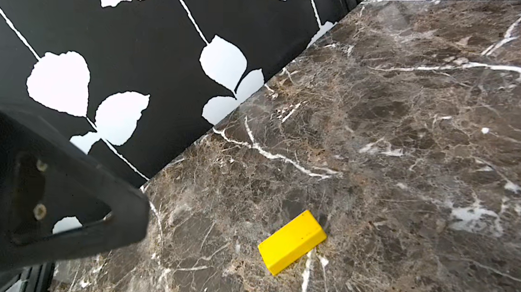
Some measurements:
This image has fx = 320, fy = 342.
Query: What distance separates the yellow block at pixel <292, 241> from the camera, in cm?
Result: 28.5 centimetres.
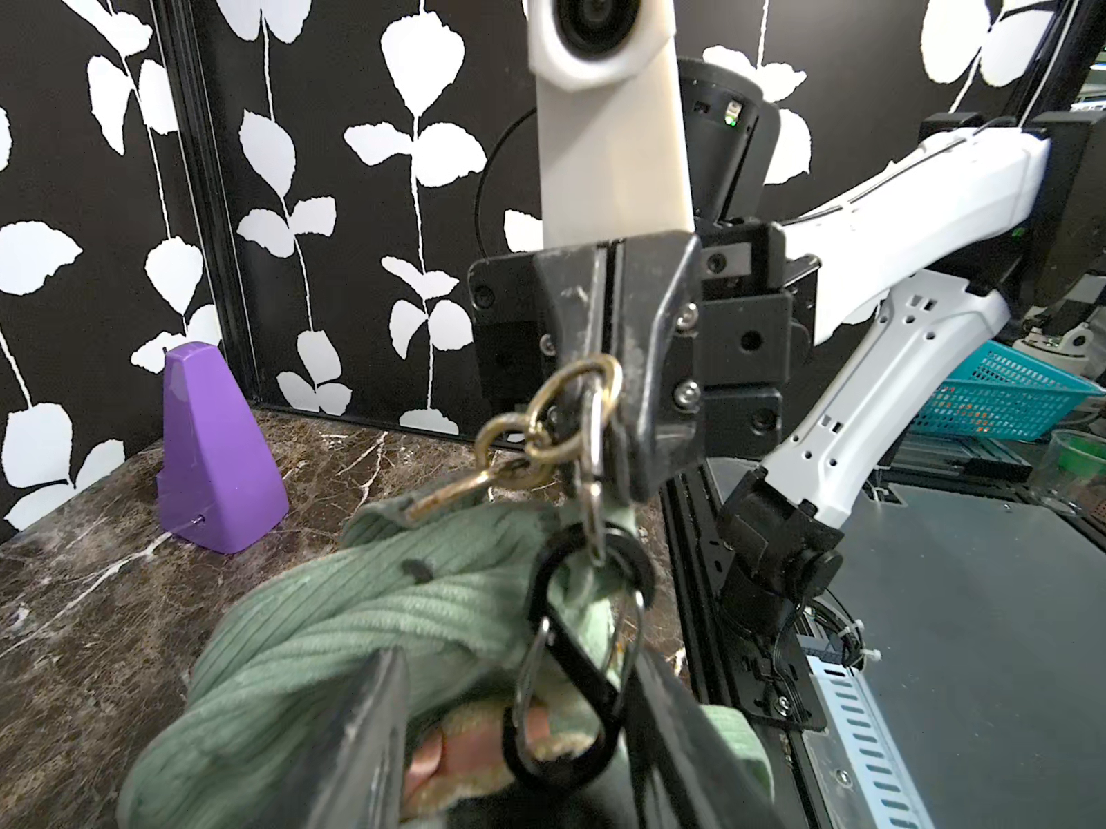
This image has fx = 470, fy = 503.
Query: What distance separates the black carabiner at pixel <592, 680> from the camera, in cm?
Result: 8.2 centimetres.
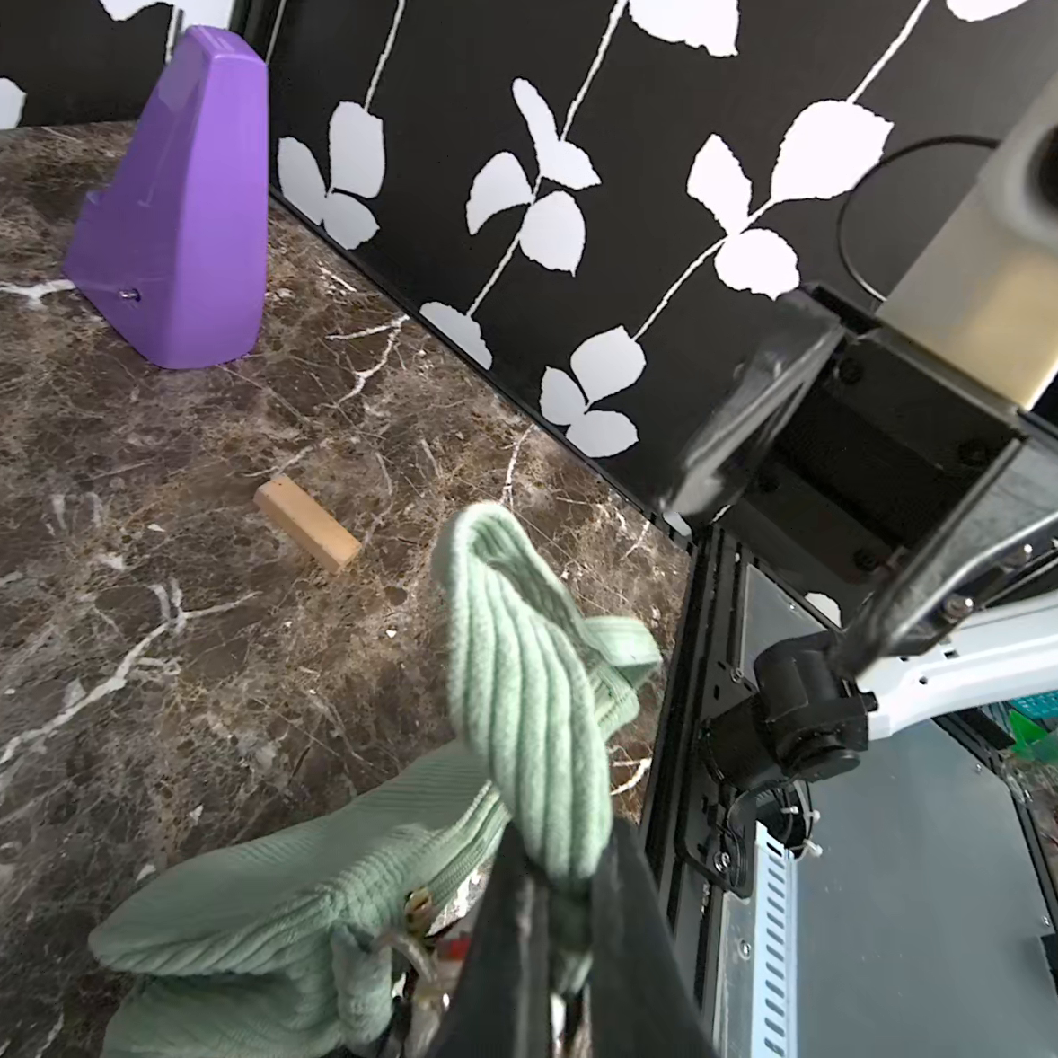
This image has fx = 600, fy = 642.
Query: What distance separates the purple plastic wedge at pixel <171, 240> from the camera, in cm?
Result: 39.3 centimetres.
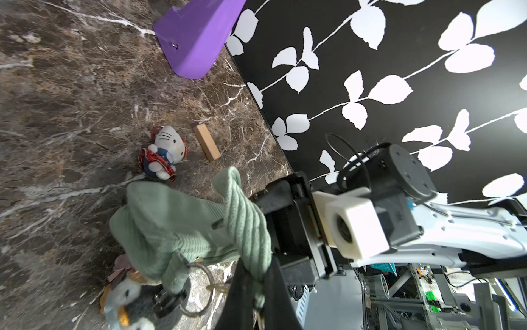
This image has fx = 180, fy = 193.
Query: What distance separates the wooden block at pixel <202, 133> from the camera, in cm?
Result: 38.3 centimetres.
